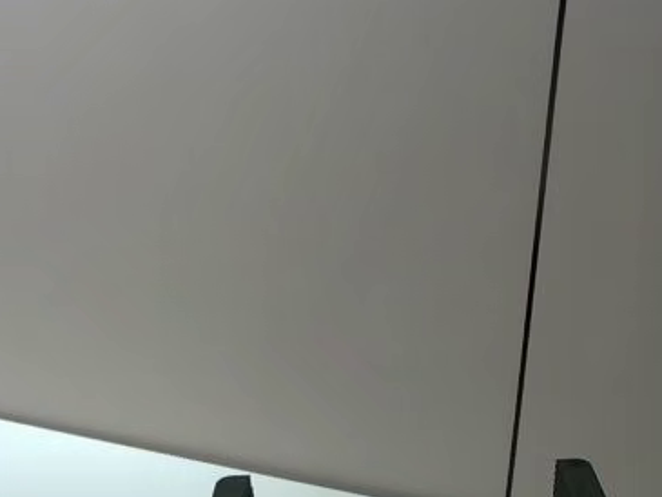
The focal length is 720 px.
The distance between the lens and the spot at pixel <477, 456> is 56.1 centimeters.
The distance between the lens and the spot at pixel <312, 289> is 56.6 centimeters.
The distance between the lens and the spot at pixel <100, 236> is 61.6 centimeters.
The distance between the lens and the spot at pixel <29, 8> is 57.4 centimeters.
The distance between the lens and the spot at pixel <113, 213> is 60.5 centimeters.
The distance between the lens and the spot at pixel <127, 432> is 67.2 centimeters.
